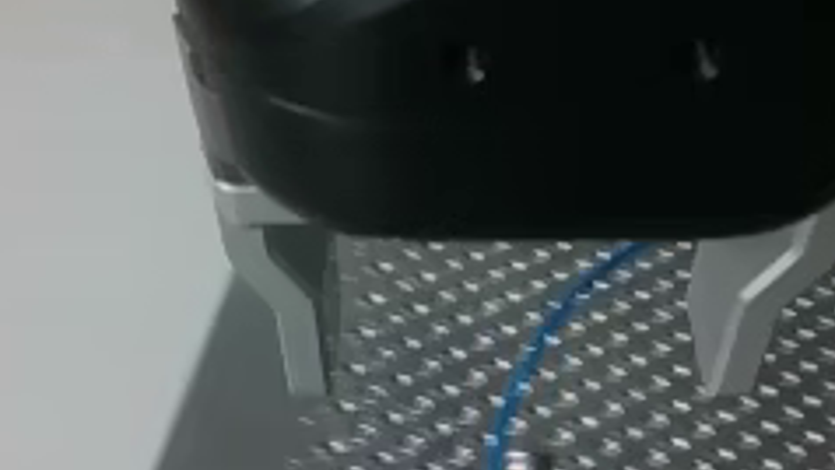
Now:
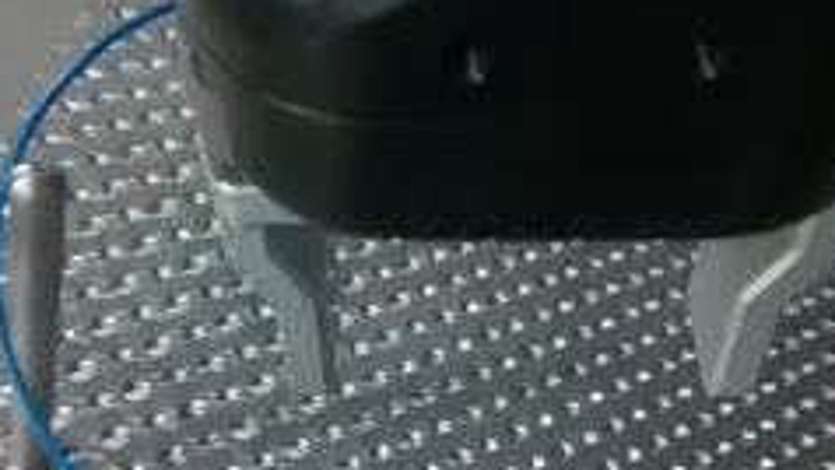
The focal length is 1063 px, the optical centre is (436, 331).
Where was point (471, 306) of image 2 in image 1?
[768, 463]
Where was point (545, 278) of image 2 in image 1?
[828, 421]
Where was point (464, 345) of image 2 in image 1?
out of view
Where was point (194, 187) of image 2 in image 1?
[484, 389]
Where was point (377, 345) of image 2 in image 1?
out of view
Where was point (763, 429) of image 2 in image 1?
out of view
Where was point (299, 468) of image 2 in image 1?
out of view
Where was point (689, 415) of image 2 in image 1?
out of view
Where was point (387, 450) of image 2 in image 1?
out of view
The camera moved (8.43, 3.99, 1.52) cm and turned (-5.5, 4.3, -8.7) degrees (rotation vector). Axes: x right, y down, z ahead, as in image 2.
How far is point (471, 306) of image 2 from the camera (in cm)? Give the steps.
In image 1: (768, 463)
Lens distortion: small
Without the rotation = (768, 463) rotated by (5.5, -4.3, 8.7) degrees = (665, 400)
Disparity in x = 665 - 471 = 194 px
Pixels from centre = 665 - 436 = 229 px
Depth = (focal length * move right - pixels from centre * move ahead) / disparity = (1063 * 8.43 - 229 * 1.52) / 194 = (8961.09 - 348.08) / 194 = 8613.01 / 194 = 44.4 cm
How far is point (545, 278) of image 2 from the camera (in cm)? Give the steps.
In image 1: (828, 421)
Lens distortion: small
Without the rotation = (828, 421) rotated by (5.5, -4.3, 8.7) degrees = (728, 369)
Disparity in x = 728 - 545 = 183 px
Pixels from centre = 728 - 436 = 292 px
Depth = (focal length * move right - pixels from centre * move ahead) / disparity = (1063 * 8.43 - 292 * 1.52) / 183 = (8961.09 - 443.84) / 183 = 8517.25 / 183 = 46.5 cm
